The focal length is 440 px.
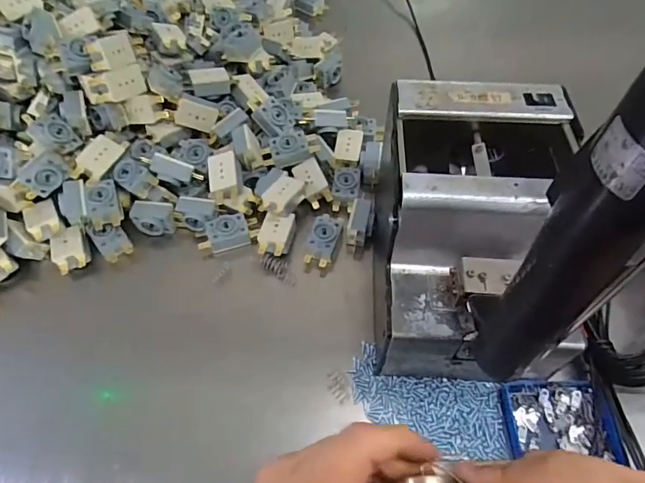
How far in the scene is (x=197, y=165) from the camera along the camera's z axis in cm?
43.0

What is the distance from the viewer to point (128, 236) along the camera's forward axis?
421 mm

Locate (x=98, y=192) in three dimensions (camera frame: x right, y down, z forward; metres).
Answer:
(-0.203, -0.044, 0.399)

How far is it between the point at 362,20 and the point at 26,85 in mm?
432

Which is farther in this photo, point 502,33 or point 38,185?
point 502,33

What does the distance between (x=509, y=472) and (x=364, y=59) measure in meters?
0.528

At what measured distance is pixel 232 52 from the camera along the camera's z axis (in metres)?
0.463

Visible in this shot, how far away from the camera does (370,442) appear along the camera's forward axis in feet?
0.639

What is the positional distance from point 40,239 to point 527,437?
43.0cm

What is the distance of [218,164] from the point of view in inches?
16.19

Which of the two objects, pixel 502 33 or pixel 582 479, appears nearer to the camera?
pixel 582 479

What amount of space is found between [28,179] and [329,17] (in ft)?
1.483

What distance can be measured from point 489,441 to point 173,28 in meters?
0.481

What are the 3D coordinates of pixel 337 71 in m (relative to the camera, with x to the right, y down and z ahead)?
(0.019, -0.211, 0.546)

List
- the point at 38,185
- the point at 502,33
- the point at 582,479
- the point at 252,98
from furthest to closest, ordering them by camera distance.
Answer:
the point at 502,33
the point at 252,98
the point at 38,185
the point at 582,479

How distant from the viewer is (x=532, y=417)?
0.319m

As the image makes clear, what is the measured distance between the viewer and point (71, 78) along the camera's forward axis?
427mm

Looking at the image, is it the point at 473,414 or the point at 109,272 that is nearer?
the point at 473,414

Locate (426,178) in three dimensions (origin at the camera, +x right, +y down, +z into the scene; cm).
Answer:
(6.3, -3.8, 26.7)

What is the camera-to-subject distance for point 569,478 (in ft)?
0.564

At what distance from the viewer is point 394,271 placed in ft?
0.996

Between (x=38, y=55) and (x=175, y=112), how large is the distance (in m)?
0.133

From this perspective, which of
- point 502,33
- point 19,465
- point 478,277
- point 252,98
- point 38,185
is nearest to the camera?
point 478,277
